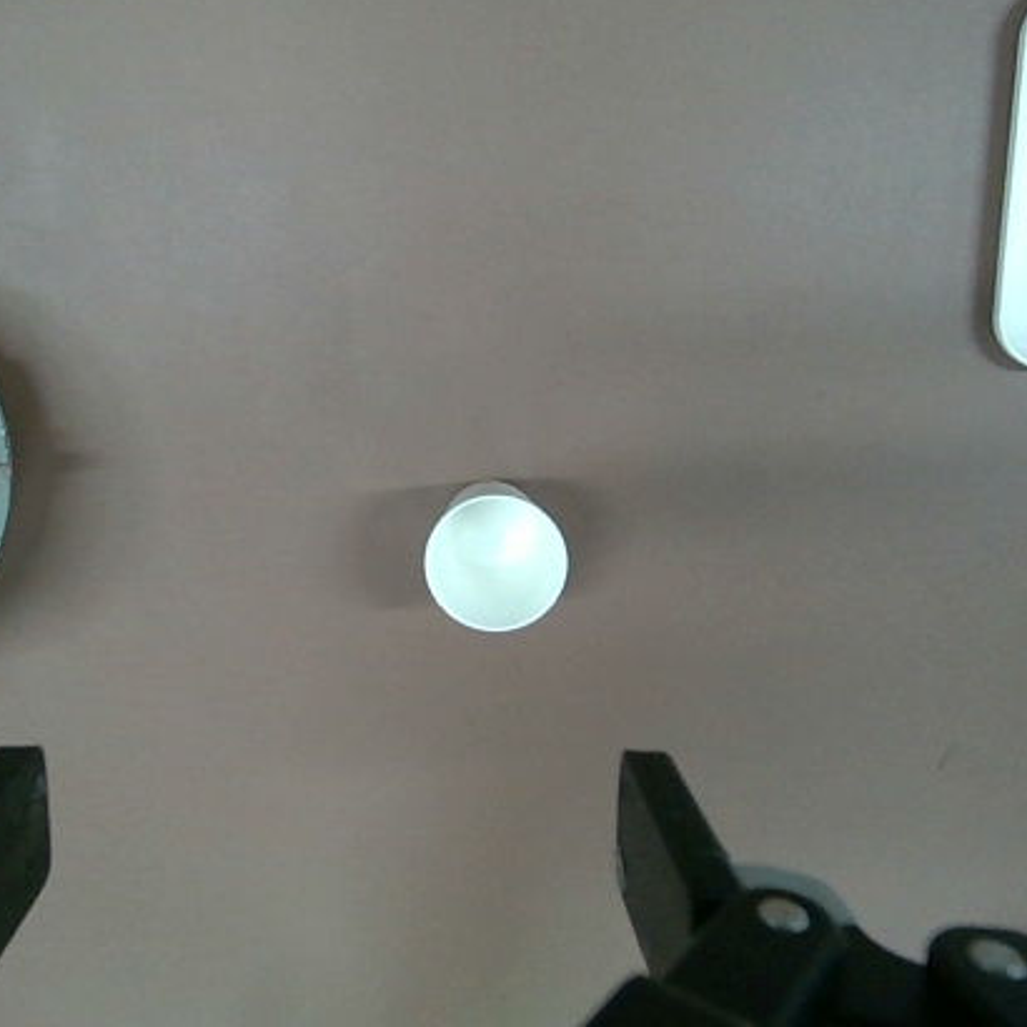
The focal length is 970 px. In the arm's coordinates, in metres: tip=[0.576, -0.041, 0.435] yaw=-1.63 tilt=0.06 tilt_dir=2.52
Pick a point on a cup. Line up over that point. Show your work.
Cup: at (494, 552)
Spot straight below the gripper: (399, 441)
Gap right in the image ≈ 0.052 m
Gap up in the image ≈ -0.048 m
Image right, in the arm's axes = (cos(yaw), sin(yaw)) = (cos(-1.63), sin(-1.63)) = (-0.059, -0.998)
Image up, in the arm's axes = (-sin(yaw), cos(yaw)) = (0.998, -0.059)
Move = gap right * image right + gap up * image up = 0.052 * (-0.059, -0.998) + (-0.048) * (0.998, -0.059) = (-0.051, -0.049) m
New position = tip + move = (0.576, -0.041) + (-0.051, -0.049) = (0.525, -0.090) m
Distance to move = sqrt((-0.051)^2 + (-0.049)^2) = 0.071 m
Lined up before the move (within 0.02 m)? 0.071 >= 0.02, so no
